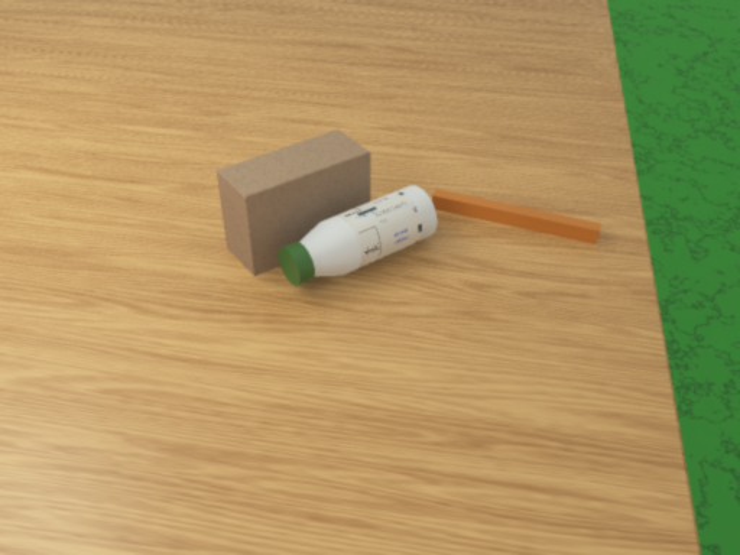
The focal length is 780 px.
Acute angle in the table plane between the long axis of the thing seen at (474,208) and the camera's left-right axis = 21 degrees
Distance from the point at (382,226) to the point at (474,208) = 4 in
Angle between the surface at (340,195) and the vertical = 0 degrees
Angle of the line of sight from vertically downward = 51 degrees
